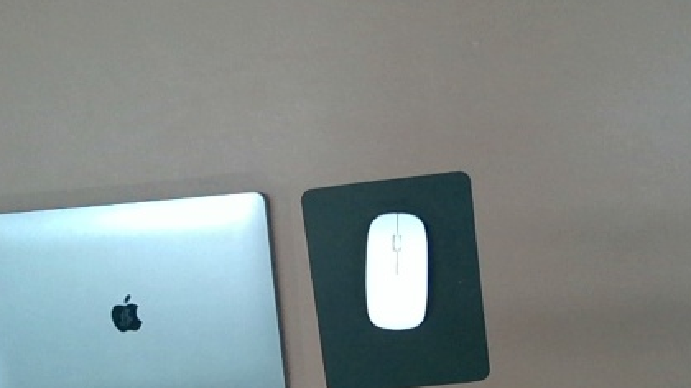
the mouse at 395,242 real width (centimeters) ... 6
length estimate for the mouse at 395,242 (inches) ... 4
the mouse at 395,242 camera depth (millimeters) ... 608
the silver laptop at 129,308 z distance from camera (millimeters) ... 633
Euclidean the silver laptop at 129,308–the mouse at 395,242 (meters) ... 0.27
